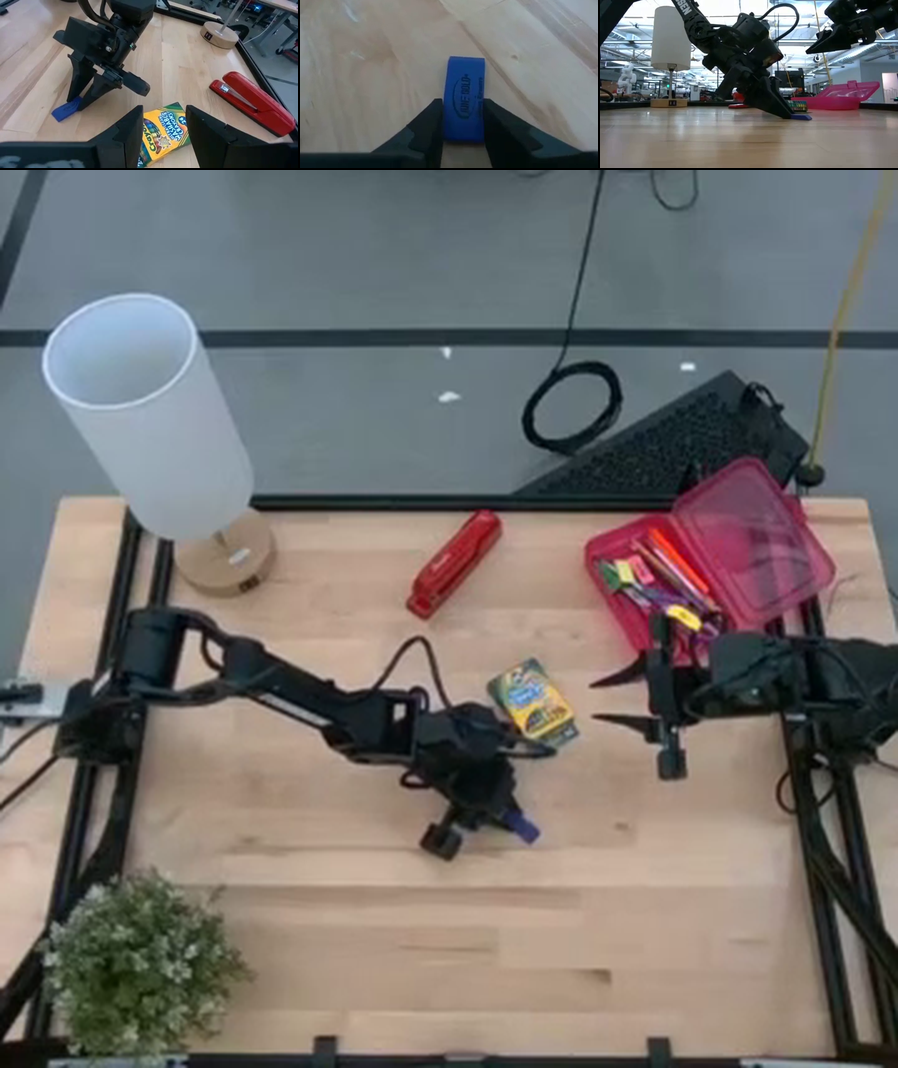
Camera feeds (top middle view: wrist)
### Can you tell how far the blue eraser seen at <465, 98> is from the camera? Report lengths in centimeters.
10

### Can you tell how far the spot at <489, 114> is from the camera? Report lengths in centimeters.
9

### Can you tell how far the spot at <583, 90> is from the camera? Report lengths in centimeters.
11

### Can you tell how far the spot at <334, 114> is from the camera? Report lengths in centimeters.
10

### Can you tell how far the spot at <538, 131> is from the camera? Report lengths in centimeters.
7

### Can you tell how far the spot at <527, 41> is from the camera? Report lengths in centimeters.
12

